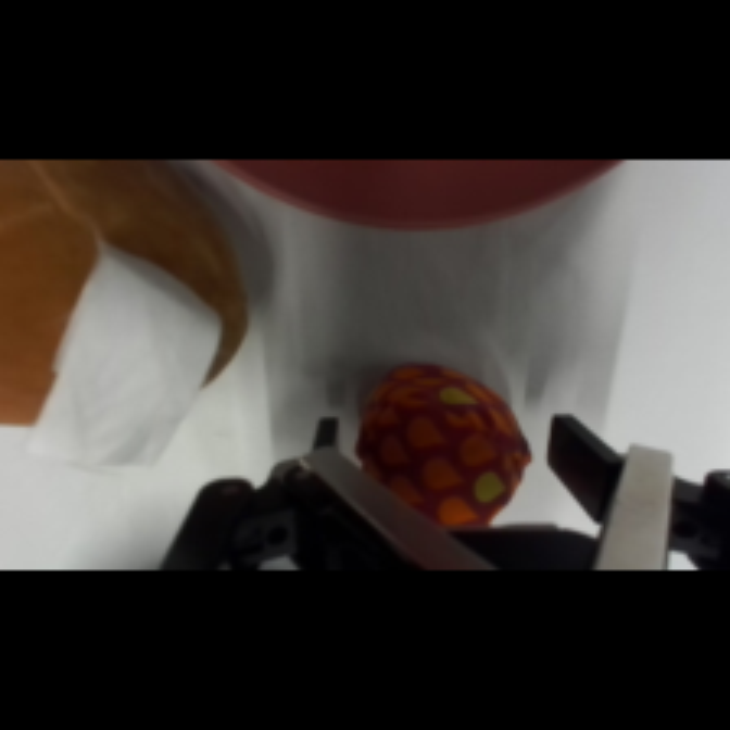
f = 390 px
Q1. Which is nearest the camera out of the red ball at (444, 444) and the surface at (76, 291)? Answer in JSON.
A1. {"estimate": "surface at (76, 291)"}

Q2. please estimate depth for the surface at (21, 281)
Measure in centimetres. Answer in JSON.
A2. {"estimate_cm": 7.6}

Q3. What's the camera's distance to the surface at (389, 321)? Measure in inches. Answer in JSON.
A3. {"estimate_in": 6.2}

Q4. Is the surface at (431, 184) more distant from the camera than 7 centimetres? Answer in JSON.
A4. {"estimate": true}

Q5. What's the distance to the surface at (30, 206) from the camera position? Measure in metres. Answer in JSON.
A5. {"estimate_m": 0.076}

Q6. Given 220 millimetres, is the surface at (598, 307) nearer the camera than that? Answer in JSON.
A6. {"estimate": true}

